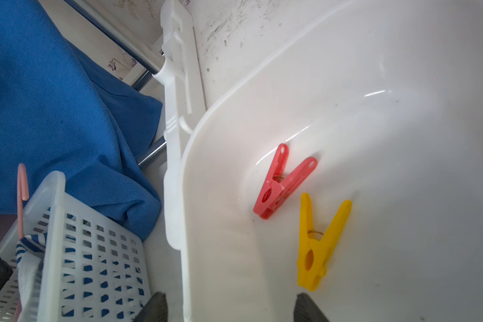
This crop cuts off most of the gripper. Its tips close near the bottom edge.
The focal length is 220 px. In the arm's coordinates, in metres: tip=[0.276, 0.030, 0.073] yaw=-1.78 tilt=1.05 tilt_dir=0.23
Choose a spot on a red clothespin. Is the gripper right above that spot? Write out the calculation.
Red clothespin: pixel (277, 187)
Going straight down, the gripper lands at: (291, 300)
Error right in the image ≈ 0.003 m
Error up in the image ≈ 0.070 m
Image right, in the arm's axes = (cos(yaw), sin(yaw)) = (cos(-1.78), sin(-1.78)) = (-0.208, -0.978)
Image up, in the arm's axes = (-sin(yaw), cos(yaw)) = (0.978, -0.208)
Move = error right · image right + error up · image up = 0.003 · (-0.208, -0.978) + 0.070 · (0.978, -0.208) = (0.068, -0.017) m
Target = tip + move = (0.276, 0.030) + (0.068, -0.017) = (0.344, 0.013) m
Length of the move = √(0.068² + (-0.017)²) = 0.070 m
Lined up (within 0.02 m)? 0.070 ≥ 0.02, so no
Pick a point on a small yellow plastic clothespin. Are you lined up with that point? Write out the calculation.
Small yellow plastic clothespin: pixel (315, 251)
Going straight down, the gripper lands at: (291, 300)
Error right in the image ≈ 0.022 m
Error up in the image ≈ 0.026 m
Image right, in the arm's axes = (cos(yaw), sin(yaw)) = (cos(-1.78), sin(-1.78)) = (-0.208, -0.978)
Image up, in the arm's axes = (-sin(yaw), cos(yaw)) = (0.978, -0.208)
Move = error right · image right + error up · image up = 0.022 · (-0.208, -0.978) + 0.026 · (0.978, -0.208) = (0.021, -0.027) m
Target = tip + move = (0.276, 0.030) + (0.021, -0.027) = (0.297, 0.003) m
Length of the move = √(0.021² + (-0.027)²) = 0.034 m
Lined up (within 0.02 m)? 0.034 ≥ 0.02, so no
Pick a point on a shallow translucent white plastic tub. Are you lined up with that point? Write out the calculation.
Shallow translucent white plastic tub: pixel (403, 91)
Going straight down, the gripper lands at: (291, 300)
Error right in the image ≈ 0.088 m
Error up in the image ≈ 0.112 m
Image right, in the arm's axes = (cos(yaw), sin(yaw)) = (cos(-1.78), sin(-1.78)) = (-0.208, -0.978)
Image up, in the arm's axes = (-sin(yaw), cos(yaw)) = (0.978, -0.208)
Move = error right · image right + error up · image up = 0.088 · (-0.208, -0.978) + 0.112 · (0.978, -0.208) = (0.091, -0.109) m
Target = tip + move = (0.276, 0.030) + (0.091, -0.109) = (0.367, -0.079) m
Length of the move = √(0.091² + (-0.109)²) = 0.142 m
Lined up (within 0.02 m)? 0.142 ≥ 0.02, so no
